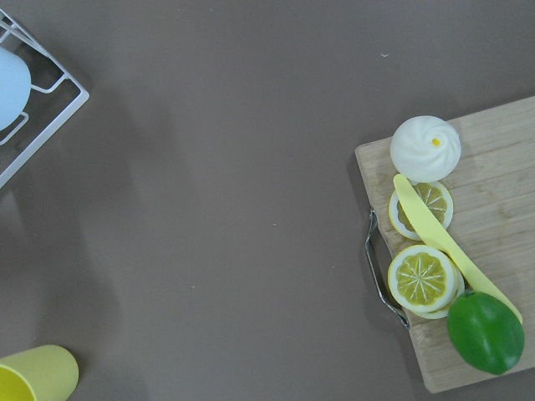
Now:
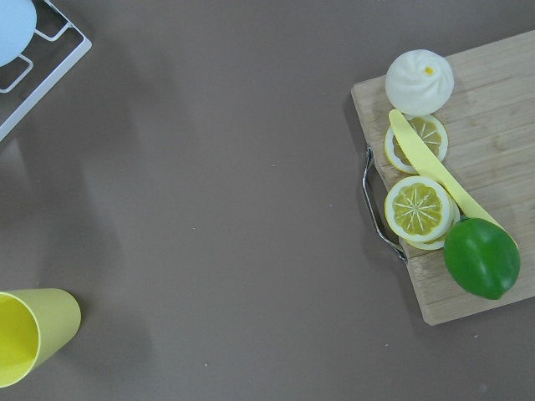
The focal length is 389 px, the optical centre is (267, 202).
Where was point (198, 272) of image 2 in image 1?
[197, 333]
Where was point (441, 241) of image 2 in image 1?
[444, 311]
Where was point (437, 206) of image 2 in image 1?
[441, 276]
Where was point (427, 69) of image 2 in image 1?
[434, 141]
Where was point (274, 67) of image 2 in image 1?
[277, 123]
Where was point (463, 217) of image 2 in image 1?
[468, 289]
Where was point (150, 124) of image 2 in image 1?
[150, 179]
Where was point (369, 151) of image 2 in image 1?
[372, 214]
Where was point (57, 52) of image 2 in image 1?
[53, 103]
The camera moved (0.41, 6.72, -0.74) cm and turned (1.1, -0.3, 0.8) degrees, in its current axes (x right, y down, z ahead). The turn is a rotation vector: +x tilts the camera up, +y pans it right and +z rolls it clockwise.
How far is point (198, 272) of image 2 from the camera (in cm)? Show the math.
In image 1: (197, 333)
Lens distortion: small
Corrected for the turn = (197, 333) rotated by (-1.1, 0.3, -0.8) degrees = (201, 342)
Disparity in y = 342 − 272 = 70 px
Pixels from centre = 342 − 202 = 140 px
Depth = (focal length × move down − pixels from centre × move ahead) / disparity = (389 × 6.72 − 140 × (-0.74)) / 70 = (2614.08 − (-103.6)) / 70 = 2717.68 / 70 = 38.8 cm
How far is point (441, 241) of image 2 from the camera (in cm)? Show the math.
In image 1: (444, 311)
Lens distortion: small
Corrected for the turn = (444, 311) rotated by (-1.1, 0.3, -0.8) degrees = (449, 317)
Disparity in y = 317 − 241 = 76 px
Pixels from centre = 317 − 202 = 115 px
Depth = (focal length × move down − pixels from centre × move ahead) / disparity = (389 × 6.72 − 115 × (-0.74)) / 76 = (2614.08 − (-85.1)) / 76 = 2699.18 / 76 = 35.5 cm
